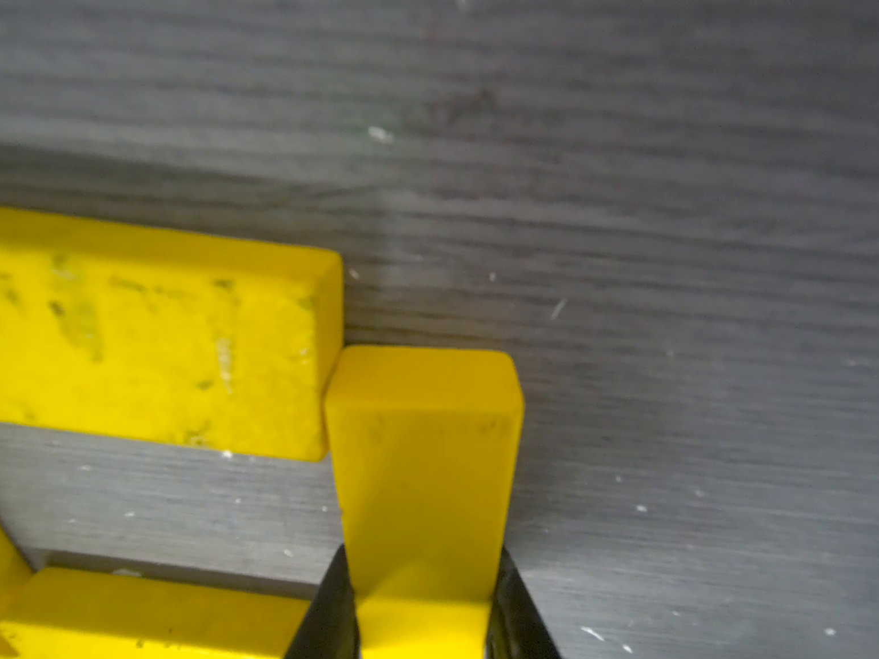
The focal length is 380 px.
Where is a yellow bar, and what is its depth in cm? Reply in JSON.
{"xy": [92, 327], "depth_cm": 5.3}
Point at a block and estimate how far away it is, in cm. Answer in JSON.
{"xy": [92, 627], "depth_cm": 9.8}
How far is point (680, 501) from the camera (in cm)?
8.1
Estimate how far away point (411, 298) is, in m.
0.063
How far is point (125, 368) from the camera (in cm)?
5.6
